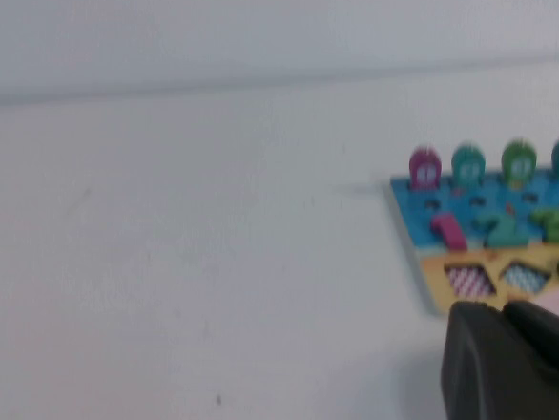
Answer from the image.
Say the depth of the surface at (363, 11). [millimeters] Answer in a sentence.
The distance from the camera to the surface at (363, 11) is 701 mm.
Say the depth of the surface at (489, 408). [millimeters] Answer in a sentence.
The distance from the camera to the surface at (489, 408) is 77 mm.
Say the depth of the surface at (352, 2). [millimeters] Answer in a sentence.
The distance from the camera to the surface at (352, 2) is 693 mm.
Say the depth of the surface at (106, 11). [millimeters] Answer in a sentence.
The distance from the camera to the surface at (106, 11) is 674 mm.
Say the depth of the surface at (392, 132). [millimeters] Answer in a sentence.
The distance from the camera to the surface at (392, 132) is 591 mm.
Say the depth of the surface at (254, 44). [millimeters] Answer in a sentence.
The distance from the camera to the surface at (254, 44) is 710 mm.
